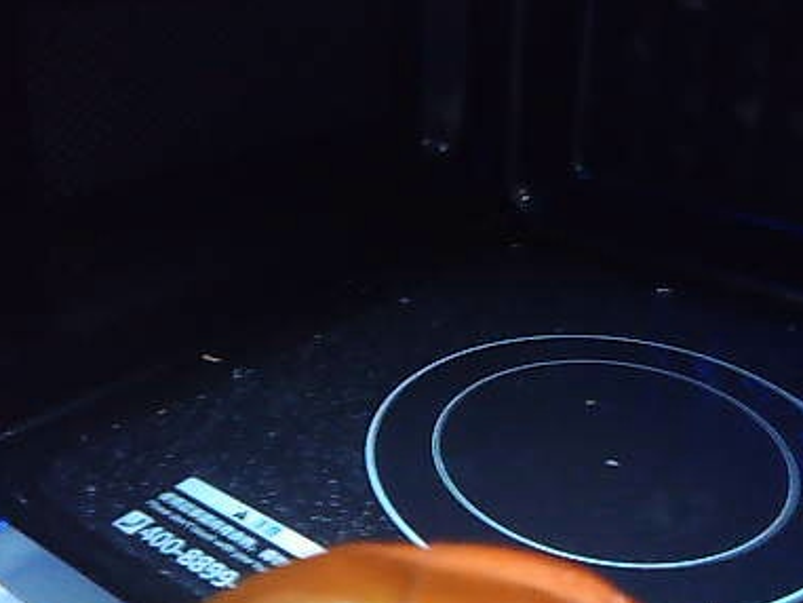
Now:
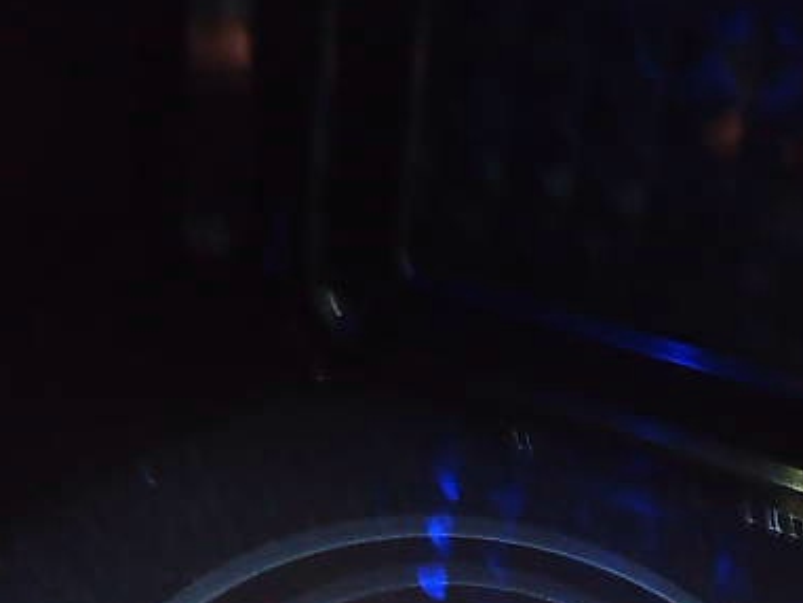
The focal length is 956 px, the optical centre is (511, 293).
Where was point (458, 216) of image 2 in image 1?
[616, 128]
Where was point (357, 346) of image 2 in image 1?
[538, 229]
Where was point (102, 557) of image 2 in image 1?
[382, 338]
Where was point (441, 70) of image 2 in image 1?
[603, 13]
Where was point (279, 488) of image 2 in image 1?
[488, 309]
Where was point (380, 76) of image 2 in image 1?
[556, 20]
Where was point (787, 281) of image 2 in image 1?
out of view
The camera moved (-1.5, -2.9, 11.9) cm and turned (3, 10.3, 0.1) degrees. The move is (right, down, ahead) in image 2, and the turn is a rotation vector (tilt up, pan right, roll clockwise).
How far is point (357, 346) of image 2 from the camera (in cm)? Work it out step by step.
Match in image 1: (538, 229)
Lens distortion: small
With the camera's turn undone = (538, 229) rotated by (-3, -10.3, -0.1) degrees = (365, 279)
Shift in y = 279 − 346 = -67 px
Pixels from centre = 279 − 293 = -14 px
Depth = (focal length × move down − pixels from centre × move ahead) ÷ shift = (956 × (-2.9) − (-14) × 11.9) ÷ (-67) = (-2772.4 − (-166.6)) ÷ (-67) = -2605.8 ÷ (-67) = 38.9 cm
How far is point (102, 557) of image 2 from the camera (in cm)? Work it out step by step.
Match in image 1: (382, 338)
Lens distortion: small
With the camera's turn undone = (382, 338) rotated by (-3, -10.3, -0.1) degrees = (200, 392)
Shift in y = 392 − 557 = -165 px
Pixels from centre = 392 − 293 = 99 px
Depth = (focal length × move down − pixels from centre × move ahead) ÷ shift = (956 × (-2.9) − 99 × 11.9) ÷ (-165) = (-2772.4 − 1178.1) ÷ (-165) = -3950.5 ÷ (-165) = 23.9 cm
